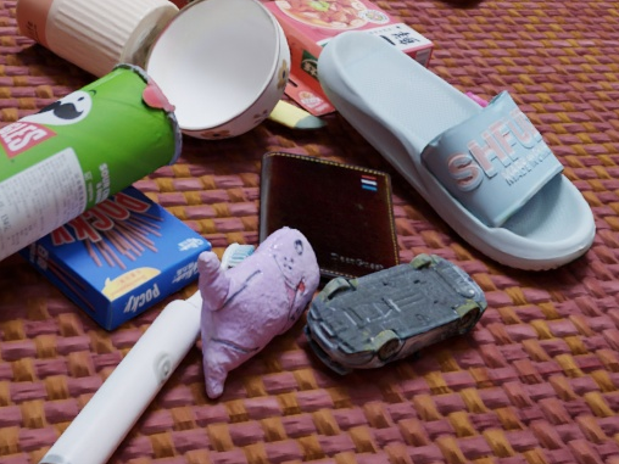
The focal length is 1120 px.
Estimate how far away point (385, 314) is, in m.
0.655
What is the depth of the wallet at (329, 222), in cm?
75.8
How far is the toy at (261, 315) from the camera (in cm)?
64.5
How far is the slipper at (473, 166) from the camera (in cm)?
81.1
